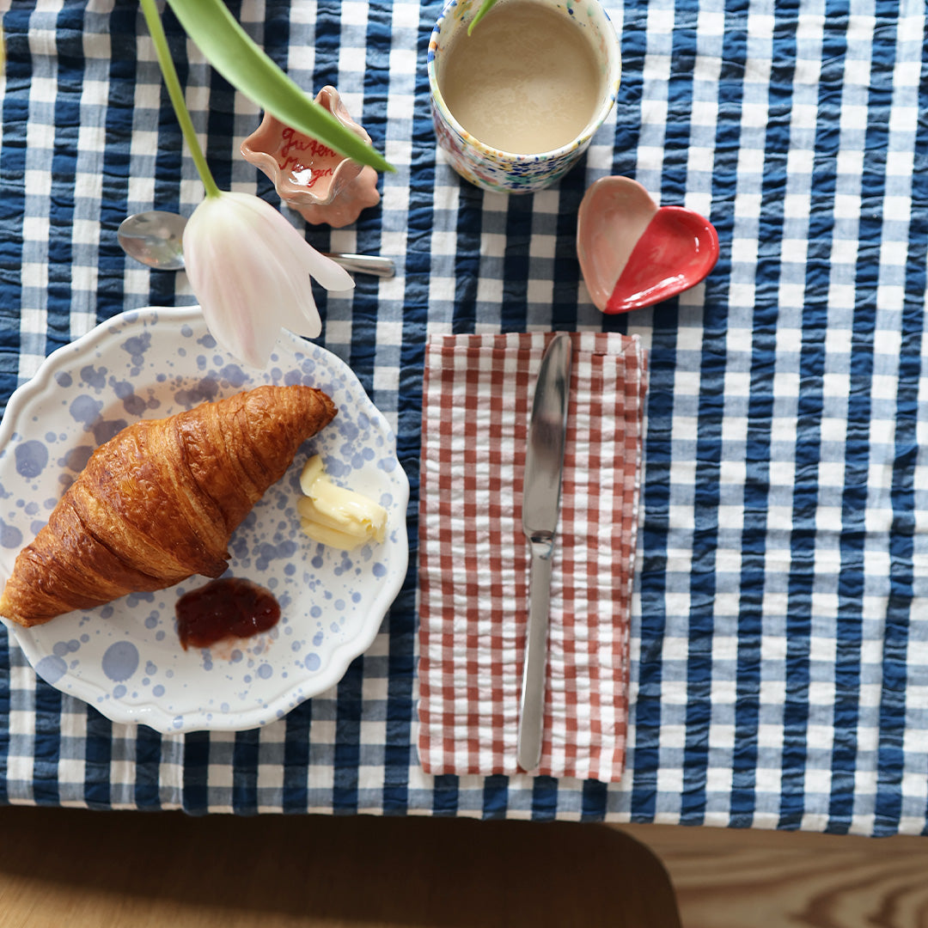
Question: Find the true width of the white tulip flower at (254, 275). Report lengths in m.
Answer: It measures about 0.047m.

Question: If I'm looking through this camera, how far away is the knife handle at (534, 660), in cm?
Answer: 61.0cm, roughly.

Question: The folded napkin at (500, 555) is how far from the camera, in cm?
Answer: Somewhere near 61.8cm.

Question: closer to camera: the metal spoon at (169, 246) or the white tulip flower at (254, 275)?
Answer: The white tulip flower, by the look of it.

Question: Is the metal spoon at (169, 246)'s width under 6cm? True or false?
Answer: True

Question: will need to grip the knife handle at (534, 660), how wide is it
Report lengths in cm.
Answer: Somewhere near 1.1cm.

